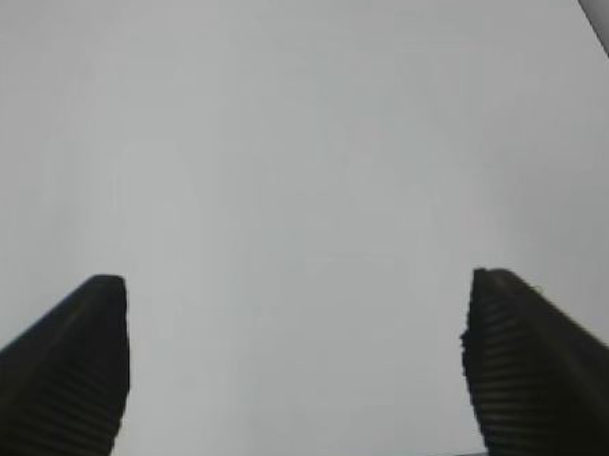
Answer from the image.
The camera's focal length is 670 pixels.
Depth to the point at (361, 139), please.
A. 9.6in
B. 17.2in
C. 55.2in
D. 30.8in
B
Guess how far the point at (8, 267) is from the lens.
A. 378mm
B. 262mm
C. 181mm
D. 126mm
A
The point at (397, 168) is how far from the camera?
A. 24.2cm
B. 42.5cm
B
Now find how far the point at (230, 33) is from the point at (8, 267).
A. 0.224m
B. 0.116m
A
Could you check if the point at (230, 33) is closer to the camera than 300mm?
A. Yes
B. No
B
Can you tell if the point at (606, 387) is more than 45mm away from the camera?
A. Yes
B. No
A
